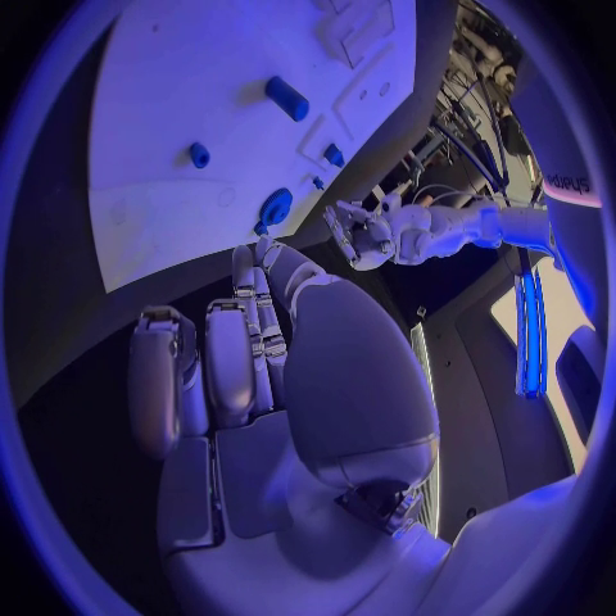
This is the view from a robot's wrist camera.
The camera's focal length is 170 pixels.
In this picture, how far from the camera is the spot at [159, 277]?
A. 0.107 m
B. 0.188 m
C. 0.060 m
B
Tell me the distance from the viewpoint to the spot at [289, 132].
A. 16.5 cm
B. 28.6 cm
A
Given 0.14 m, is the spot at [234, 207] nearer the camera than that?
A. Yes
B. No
B
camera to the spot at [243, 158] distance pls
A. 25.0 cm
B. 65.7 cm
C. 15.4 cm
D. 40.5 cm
C
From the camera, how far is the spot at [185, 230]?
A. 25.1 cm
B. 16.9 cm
B
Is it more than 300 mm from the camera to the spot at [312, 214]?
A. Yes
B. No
A
